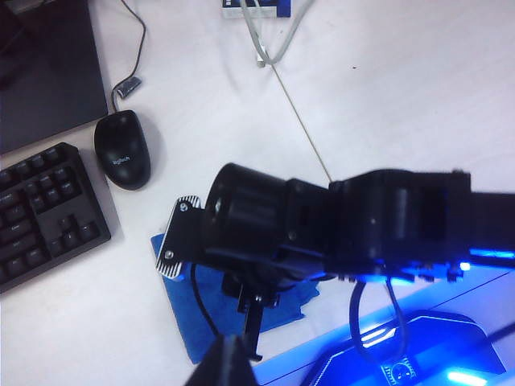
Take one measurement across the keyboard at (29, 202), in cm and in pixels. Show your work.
Actual size ≈ 13.7 cm
Edges: (12, 165), (59, 264)
Size in pixels = √((59 - 12)² + (264 - 165)²) = 110 px
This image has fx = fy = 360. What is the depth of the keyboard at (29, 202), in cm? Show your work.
Distance = focal length × actual size / size in pixels = 360 × 13.7 / 110 = 44.8 cm
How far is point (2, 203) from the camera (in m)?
0.444
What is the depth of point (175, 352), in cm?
42.5
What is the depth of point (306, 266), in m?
0.245
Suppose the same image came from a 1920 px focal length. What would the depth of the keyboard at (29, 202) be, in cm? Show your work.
Distance = focal length × actual size / size in pixels = 1920 × 13.7 / 110 = 239.1 cm
